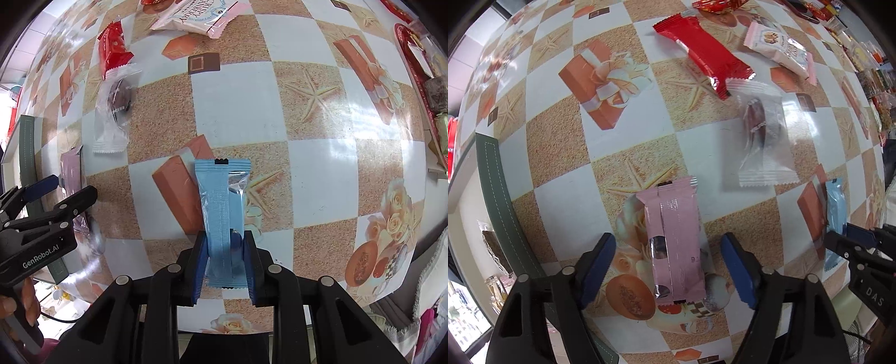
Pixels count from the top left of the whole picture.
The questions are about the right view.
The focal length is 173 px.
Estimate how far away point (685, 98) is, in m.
0.110
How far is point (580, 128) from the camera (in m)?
0.110
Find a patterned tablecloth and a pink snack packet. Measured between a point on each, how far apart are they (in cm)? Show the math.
Patterned tablecloth: at (566, 145), depth ≈ 11.1 cm
Pink snack packet: at (675, 241), depth ≈ 10.5 cm
Gap across the image ≈ 10.4 cm
Depth gap = 11.1 − 10.5 = 0.6 cm
Total distance = √(gap across the image² + depth gap²) = √(10.4² + 0.6²) = 10.4 cm
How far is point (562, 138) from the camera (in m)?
0.110
